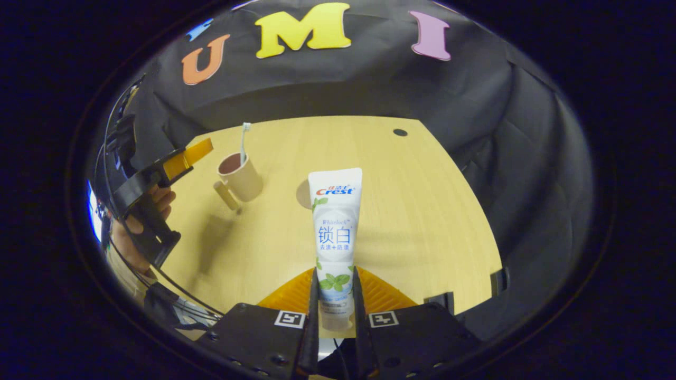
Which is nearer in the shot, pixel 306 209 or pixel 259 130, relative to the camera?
pixel 306 209

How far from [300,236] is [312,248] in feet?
0.126

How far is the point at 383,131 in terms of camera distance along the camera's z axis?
1.869 feet

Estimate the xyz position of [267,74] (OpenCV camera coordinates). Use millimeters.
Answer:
(-283, -542, 467)

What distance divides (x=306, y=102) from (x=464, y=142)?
82.1 centimetres

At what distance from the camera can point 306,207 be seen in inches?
14.25

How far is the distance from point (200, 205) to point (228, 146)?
331 mm

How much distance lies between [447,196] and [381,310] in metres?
0.388

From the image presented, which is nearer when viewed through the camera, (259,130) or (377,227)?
(377,227)

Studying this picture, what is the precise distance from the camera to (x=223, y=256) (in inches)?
11.11

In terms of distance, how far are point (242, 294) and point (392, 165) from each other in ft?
1.624

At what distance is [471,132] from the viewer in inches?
24.04

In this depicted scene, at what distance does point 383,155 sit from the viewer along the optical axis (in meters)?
0.470

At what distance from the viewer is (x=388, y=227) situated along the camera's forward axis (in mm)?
321

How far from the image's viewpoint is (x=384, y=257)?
28.1 centimetres

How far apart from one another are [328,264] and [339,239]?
23 millimetres

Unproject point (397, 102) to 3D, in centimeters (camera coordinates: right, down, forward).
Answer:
(24.3, -43.2, 57.6)

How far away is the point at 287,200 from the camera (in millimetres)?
377

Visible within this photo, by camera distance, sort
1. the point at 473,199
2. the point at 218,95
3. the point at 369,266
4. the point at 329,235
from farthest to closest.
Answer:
the point at 218,95, the point at 473,199, the point at 369,266, the point at 329,235

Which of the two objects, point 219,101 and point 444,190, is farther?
point 219,101

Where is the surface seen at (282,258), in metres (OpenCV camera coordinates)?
(-0.105, 0.136, 0.285)

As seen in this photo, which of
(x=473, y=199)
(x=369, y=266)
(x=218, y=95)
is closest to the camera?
(x=369, y=266)

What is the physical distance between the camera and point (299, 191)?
39.2 cm
